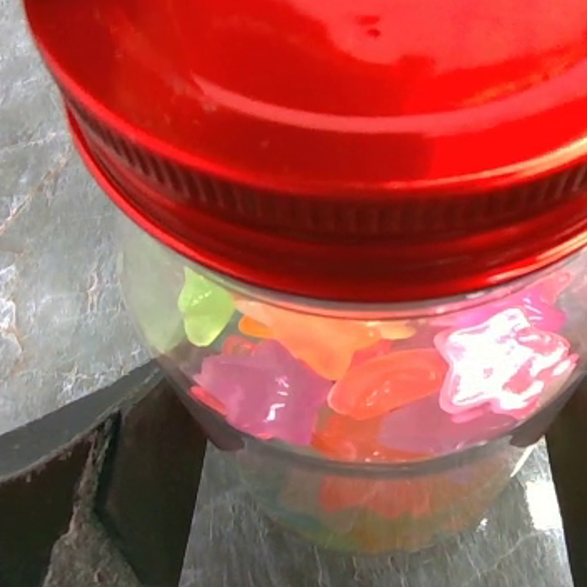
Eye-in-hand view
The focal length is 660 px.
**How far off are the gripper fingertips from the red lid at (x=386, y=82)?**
About 10.7 cm

